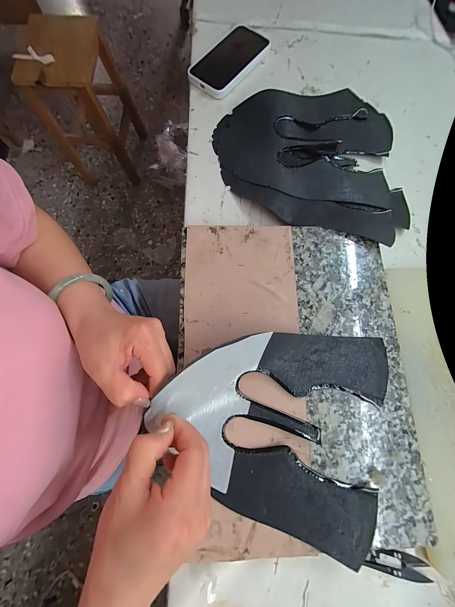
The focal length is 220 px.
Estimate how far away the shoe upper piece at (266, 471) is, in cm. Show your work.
Edges: (149, 403), (382, 403)
Real size ~ 23.9 cm
Size in the image = 382 - 149 = 233 px
Depth = focal length * real size / size in the image = 220 * 23.9 / 233 = 22.6 cm
